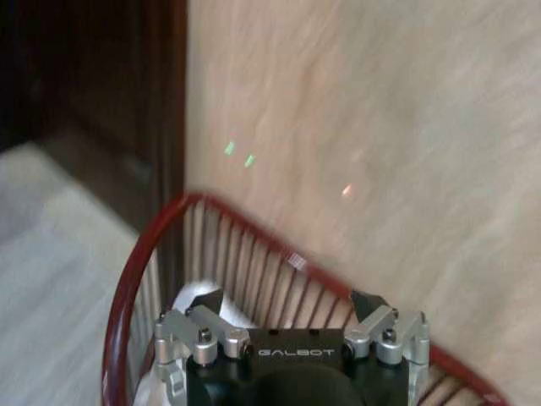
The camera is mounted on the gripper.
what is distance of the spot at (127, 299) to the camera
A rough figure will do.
roughly 26 cm
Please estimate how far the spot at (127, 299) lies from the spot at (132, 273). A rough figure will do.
roughly 2 cm
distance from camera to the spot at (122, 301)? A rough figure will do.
roughly 25 cm
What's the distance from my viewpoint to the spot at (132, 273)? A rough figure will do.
roughly 27 cm
